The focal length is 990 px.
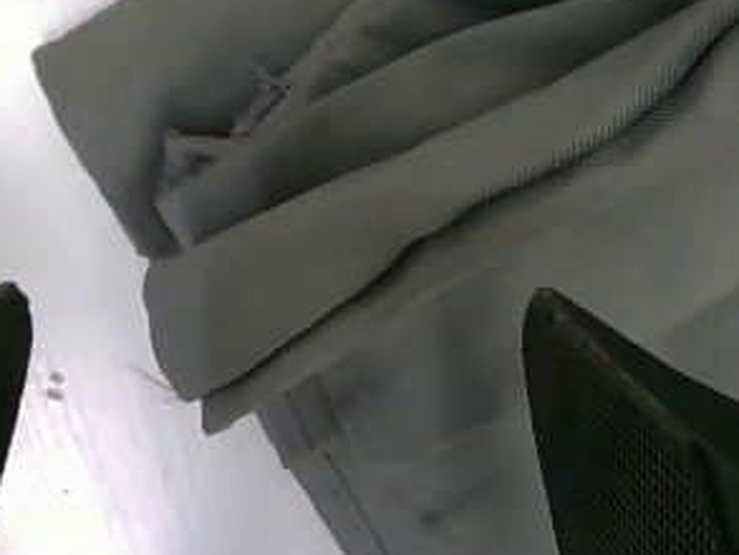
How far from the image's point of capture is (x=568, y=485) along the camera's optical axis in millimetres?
127

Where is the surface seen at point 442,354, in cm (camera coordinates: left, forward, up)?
(-1.6, 22.5, -1.7)

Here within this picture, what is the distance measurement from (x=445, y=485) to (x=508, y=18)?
10.8 cm

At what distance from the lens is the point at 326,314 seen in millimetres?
202

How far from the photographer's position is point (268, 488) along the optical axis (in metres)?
0.294

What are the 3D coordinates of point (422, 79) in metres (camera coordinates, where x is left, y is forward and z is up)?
(-0.011, 0.215, 0.043)

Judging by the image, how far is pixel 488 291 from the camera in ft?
0.712

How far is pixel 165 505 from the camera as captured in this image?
11.55 inches

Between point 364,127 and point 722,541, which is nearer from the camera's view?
point 722,541

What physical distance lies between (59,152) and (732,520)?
21.7 cm

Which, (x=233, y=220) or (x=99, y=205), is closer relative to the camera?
(x=233, y=220)

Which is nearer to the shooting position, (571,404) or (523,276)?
(571,404)

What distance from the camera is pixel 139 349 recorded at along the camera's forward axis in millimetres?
277

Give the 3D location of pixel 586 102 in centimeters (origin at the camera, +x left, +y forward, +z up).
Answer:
(-4.0, 18.4, 3.3)

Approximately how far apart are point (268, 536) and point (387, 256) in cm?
13.5

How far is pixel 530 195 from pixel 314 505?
145 millimetres

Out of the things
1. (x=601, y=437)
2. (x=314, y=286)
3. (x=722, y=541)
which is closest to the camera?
(x=722, y=541)

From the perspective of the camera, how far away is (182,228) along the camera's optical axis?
0.776ft

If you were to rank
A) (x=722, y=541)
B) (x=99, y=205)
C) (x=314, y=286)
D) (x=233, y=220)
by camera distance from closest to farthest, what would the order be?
(x=722, y=541) < (x=314, y=286) < (x=233, y=220) < (x=99, y=205)

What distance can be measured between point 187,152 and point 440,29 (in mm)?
70

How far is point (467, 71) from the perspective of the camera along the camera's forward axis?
213mm

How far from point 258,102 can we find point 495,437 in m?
0.099

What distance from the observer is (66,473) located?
0.287 m
